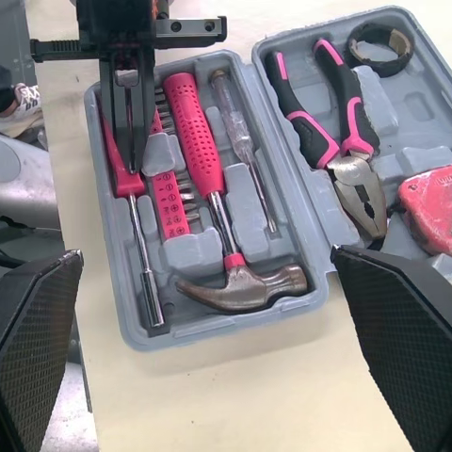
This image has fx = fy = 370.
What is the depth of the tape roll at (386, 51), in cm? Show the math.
Real span ≈ 4.5 cm
Edge pixels: (349, 39), (409, 59)
Span in pixels = √((409 − 349)² + (59 − 39)²) = 63 px
Depth = focal length × real span ÷ span in pixels = 370 × 4.5 ÷ 63 = 26.4 cm
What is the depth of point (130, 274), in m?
0.23
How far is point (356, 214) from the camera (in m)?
0.22
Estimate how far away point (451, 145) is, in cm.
23.9
